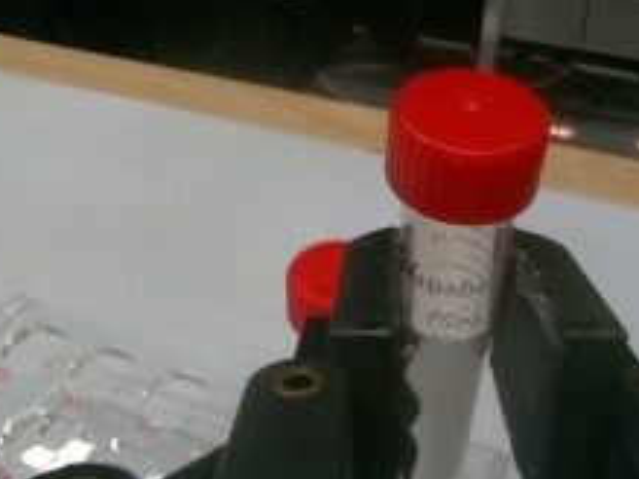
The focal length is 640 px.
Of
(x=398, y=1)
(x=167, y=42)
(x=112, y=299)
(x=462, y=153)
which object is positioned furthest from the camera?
(x=398, y=1)

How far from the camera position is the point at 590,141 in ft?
5.43

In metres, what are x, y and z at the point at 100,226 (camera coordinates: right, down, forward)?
(-0.118, -0.007, 0.361)

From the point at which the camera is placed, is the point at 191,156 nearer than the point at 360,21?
Yes

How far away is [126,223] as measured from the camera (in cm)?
36.2

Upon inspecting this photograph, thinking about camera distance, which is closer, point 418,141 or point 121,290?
point 418,141

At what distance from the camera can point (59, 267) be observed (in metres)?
0.33

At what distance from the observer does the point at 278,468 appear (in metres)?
0.06

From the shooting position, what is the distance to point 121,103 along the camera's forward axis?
0.48m

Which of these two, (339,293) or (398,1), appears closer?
(339,293)

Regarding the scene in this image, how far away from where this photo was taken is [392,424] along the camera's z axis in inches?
3.03

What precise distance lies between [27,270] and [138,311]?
0.07 m

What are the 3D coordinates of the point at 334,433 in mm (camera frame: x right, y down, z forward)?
(2, 20, 63)

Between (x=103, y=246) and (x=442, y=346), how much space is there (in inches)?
11.31

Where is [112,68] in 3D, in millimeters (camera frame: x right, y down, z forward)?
(-180, -150, 580)

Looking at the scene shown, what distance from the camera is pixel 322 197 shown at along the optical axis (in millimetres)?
378

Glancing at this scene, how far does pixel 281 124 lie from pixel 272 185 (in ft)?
0.39

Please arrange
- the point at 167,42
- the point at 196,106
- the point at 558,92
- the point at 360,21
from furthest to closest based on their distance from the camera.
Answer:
1. the point at 360,21
2. the point at 558,92
3. the point at 167,42
4. the point at 196,106

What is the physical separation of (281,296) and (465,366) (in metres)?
0.22

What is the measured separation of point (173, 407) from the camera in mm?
174

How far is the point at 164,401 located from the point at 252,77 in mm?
1640

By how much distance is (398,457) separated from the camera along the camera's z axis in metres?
0.08

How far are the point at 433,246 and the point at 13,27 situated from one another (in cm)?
173.6
